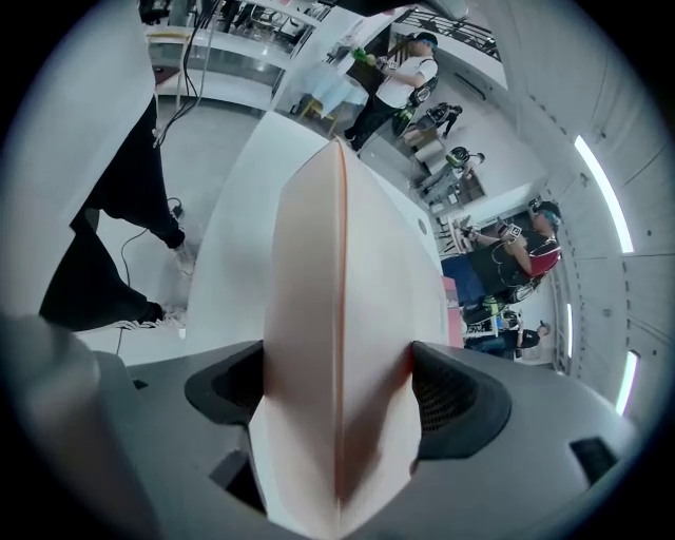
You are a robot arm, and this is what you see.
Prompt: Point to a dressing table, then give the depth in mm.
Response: Not in this picture.

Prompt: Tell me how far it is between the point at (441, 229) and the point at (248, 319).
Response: 4379 millimeters.

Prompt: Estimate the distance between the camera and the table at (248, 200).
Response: 174 millimeters.

